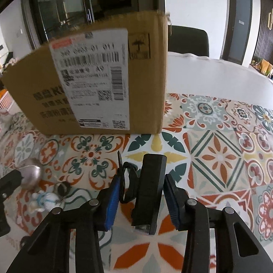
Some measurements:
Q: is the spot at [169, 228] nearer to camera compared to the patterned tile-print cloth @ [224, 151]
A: Yes
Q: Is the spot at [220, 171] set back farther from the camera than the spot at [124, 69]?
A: Yes
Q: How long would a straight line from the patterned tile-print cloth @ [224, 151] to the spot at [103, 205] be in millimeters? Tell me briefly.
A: Around 171 mm, point to point.
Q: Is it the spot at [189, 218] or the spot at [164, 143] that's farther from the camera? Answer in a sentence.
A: The spot at [164, 143] is the more distant one.
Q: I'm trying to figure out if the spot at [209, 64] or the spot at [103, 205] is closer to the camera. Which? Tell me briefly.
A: Looks like the spot at [103, 205].
